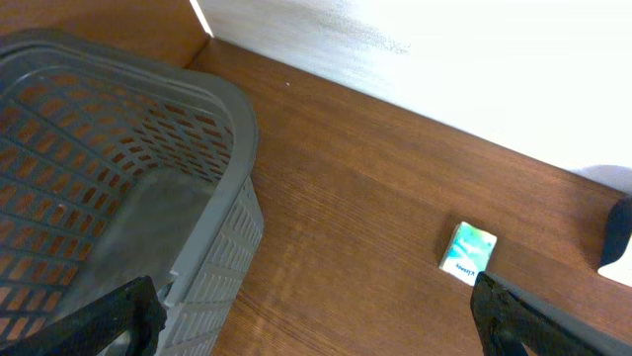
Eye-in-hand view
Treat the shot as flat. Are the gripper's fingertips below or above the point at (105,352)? above
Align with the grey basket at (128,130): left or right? left
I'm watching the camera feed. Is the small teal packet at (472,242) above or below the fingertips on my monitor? above
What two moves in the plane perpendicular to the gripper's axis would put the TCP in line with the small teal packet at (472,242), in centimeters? 22.3 centimeters right, then 21.2 centimeters down
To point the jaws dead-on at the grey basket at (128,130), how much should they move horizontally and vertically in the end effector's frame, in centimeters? 25.6 centimeters left, then 5.8 centimeters down
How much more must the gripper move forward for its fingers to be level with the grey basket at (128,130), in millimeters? around 345 millimeters
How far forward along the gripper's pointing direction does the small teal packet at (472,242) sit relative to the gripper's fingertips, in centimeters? around 30.2 centimeters
